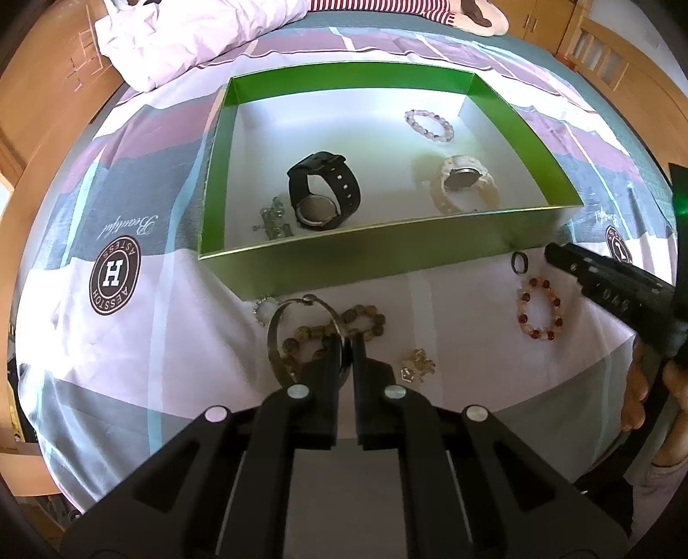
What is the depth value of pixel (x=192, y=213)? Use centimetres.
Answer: 20.9 cm
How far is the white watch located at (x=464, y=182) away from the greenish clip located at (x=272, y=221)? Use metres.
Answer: 0.169 m
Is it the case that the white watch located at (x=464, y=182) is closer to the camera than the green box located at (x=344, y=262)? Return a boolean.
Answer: False
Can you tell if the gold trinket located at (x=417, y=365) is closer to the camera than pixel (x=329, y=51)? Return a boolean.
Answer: True
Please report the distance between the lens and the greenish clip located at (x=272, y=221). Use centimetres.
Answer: 19.2 cm
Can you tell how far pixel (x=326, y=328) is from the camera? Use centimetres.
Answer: 17.4 cm
